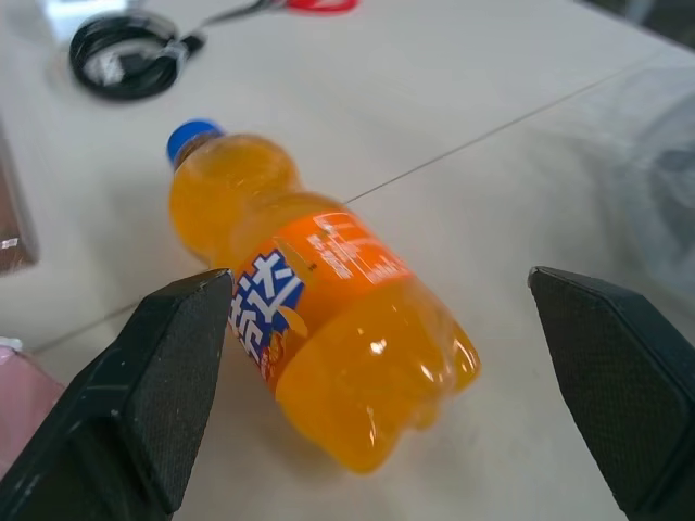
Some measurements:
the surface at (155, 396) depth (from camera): 6.3cm
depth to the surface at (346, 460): 12.5cm
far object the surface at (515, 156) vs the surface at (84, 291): the surface at (515, 156)
